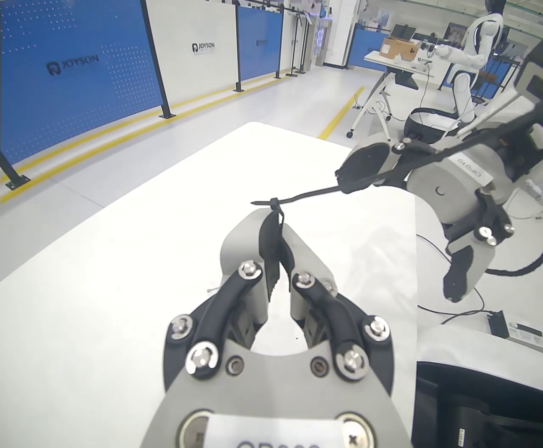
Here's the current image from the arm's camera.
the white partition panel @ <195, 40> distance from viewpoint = 211.3cm
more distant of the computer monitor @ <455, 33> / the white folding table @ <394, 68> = the computer monitor
